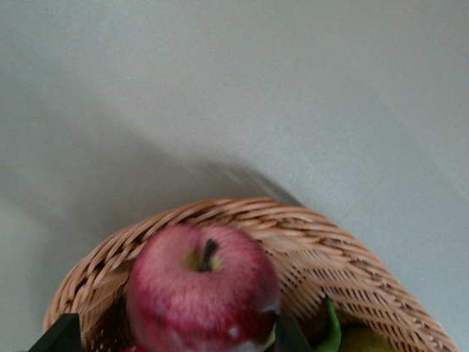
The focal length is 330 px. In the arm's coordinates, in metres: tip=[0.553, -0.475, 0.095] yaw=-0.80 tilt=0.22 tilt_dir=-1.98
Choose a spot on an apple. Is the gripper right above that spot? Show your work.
Apple: pixel (204, 294)
Where the gripper would land: (177, 333)
Gap right in the image ≈ 0.012 m
Gap up in the image ≈ 0.033 m
Image right, in the arm's axes = (cos(yaw), sin(yaw)) = (cos(-0.80), sin(-0.80)) = (0.697, -0.717)
Image up, in the arm's axes = (-sin(yaw), cos(yaw)) = (0.717, 0.697)
Move = gap right × image right + gap up × image up = 0.012 × (0.697, -0.717) + 0.033 × (0.717, 0.697) = (0.032, 0.014) m
Target = tip + move = (0.553, -0.475) + (0.032, 0.014) = (0.585, -0.461) m
Distance to move = √(0.032² + 0.014²) = 0.035 m
Lined up (within 0.02 m)? 0.035 ≥ 0.02, so no
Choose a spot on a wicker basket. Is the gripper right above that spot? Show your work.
Wicker basket: pixel (319, 261)
Where the gripper would land: (177, 333)
Gap right in the image ≈ 0.098 m
Gap up in the image ≈ 0.006 m
Image right, in the arm's axes = (cos(yaw), sin(yaw)) = (cos(-0.80), sin(-0.80)) = (0.697, -0.717)
Image up, in the arm's axes = (-sin(yaw), cos(yaw)) = (0.717, 0.697)
Move = gap right × image right + gap up × image up = 0.098 × (0.697, -0.717) + 0.006 × (0.717, 0.697) = (0.073, -0.066) m
Target = tip + move = (0.553, -0.475) + (0.073, -0.066) = (0.626, -0.541) m
Distance to move = √(0.073² + (-0.066)²) = 0.098 m
Lined up (within 0.02 m)? 0.098 ≥ 0.02, so no
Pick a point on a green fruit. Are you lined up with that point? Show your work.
Green fruit: pixel (363, 348)
Where the gripper would land: (177, 333)
Gap right in the image ≈ 0.140 m
Gap up in the image ≈ -0.069 m
Image right, in the arm's axes = (cos(yaw), sin(yaw)) = (cos(-0.80), sin(-0.80)) = (0.697, -0.717)
Image up, in the arm's axes = (-sin(yaw), cos(yaw)) = (0.717, 0.697)
Move = gap right × image right + gap up × image up = 0.140 × (0.697, -0.717) + (-0.069) × (0.717, 0.697) = (0.048, -0.148) m
Target = tip + move = (0.553, -0.475) + (0.048, -0.148) = (0.601, -0.623) m
Distance to move = √(0.048² + (-0.148)²) = 0.156 m
Lined up (within 0.02 m)? 0.156 ≥ 0.02, so no
